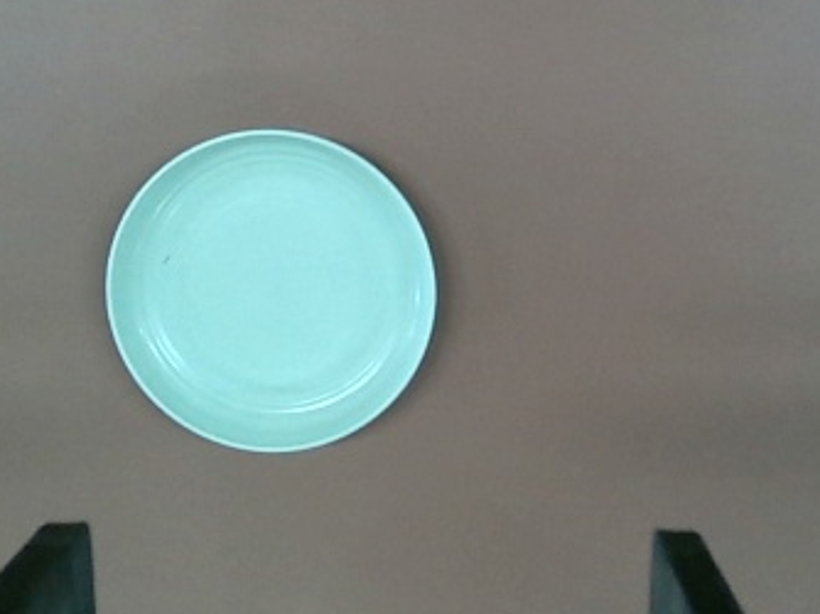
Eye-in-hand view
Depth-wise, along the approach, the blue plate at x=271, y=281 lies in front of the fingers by 43 cm.
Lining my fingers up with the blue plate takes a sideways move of 9 cm left.
